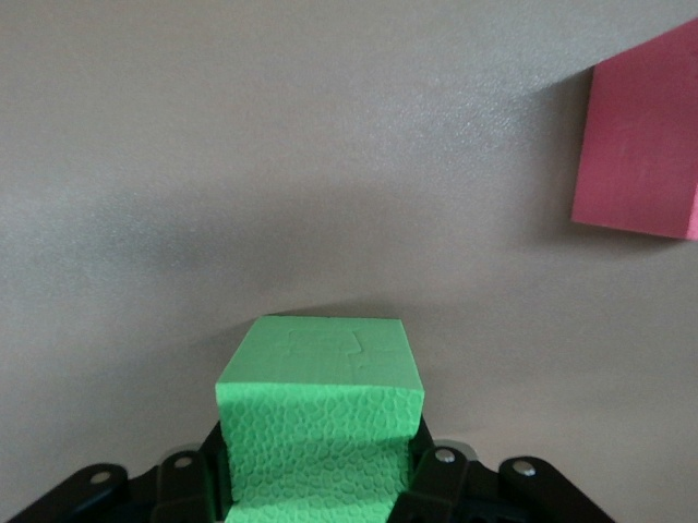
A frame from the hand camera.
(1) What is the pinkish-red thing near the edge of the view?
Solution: It looks like a block, only partly in view.
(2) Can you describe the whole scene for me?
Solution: A black gripper has its fingers on either side of a green block with a bumpy, textured face. A pinkish-red block is partly visible at the upper right, and the surface behind them is plain grey.
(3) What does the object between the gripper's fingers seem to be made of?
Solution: It seems to be made of foam.
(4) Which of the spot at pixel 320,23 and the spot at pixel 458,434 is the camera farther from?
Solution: The spot at pixel 458,434.
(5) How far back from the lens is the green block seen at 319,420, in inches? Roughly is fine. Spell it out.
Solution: Five inches.
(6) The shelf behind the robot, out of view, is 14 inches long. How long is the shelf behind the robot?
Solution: 14 inches
